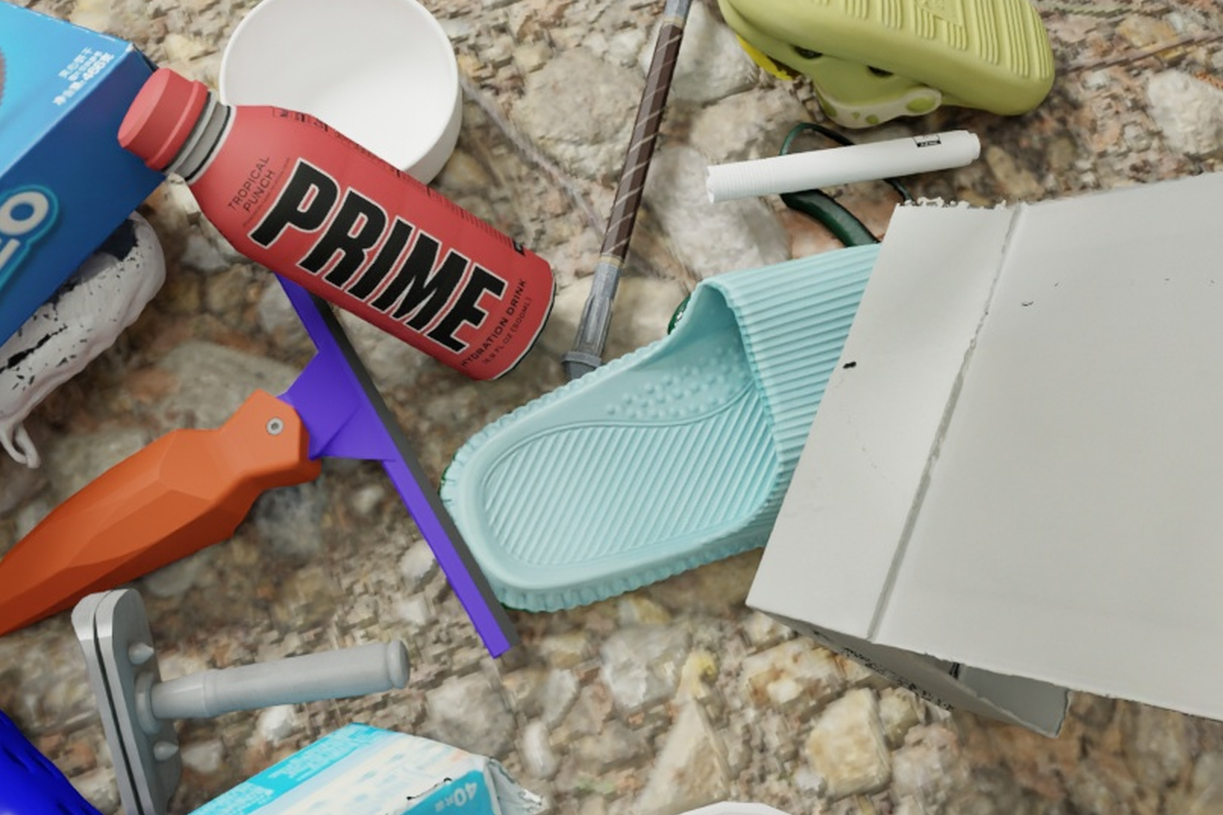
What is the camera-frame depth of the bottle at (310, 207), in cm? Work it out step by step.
Edge pixels: (131, 105), (541, 330)
True span across the view ~ 19.0 cm
Apparent span = sqrt((541 - 131)**2 + (330 - 105)**2) = 468 px
Focal length ~ 1390 px
Distance = focal length * true span / apparent span = 1390 * 19.0 / 468 = 56.4 cm
